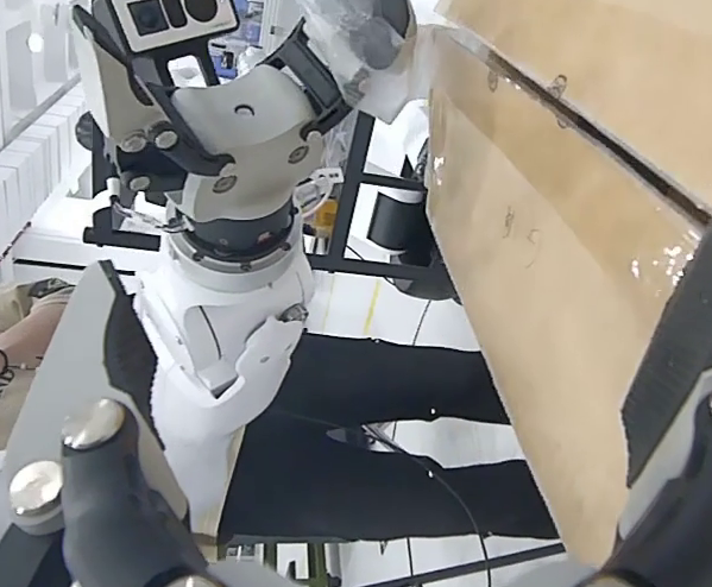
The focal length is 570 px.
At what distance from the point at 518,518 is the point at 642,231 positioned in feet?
3.323

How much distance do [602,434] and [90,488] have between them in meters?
0.133

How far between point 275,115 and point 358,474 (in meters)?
0.845

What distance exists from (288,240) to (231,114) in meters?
0.094

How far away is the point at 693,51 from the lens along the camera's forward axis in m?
0.117

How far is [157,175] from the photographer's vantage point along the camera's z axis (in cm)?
23.8

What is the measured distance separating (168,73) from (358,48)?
0.121 meters

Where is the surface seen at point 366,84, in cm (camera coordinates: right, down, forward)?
(0.1, -8.4, 23.8)

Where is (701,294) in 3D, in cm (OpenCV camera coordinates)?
(5.3, 0.2, 8.4)

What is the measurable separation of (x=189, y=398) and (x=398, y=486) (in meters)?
0.667

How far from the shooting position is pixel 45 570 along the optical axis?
83mm

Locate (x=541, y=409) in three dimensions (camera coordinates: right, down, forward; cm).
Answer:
(6.2, 4.4, 20.2)

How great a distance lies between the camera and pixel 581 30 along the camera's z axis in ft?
0.520

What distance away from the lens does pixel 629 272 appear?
0.145 m

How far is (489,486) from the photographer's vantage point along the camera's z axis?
1.031 meters

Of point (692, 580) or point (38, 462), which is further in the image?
point (38, 462)

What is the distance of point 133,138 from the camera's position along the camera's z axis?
21.2 cm

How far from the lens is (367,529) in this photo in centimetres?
100.7

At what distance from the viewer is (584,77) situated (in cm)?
15.6
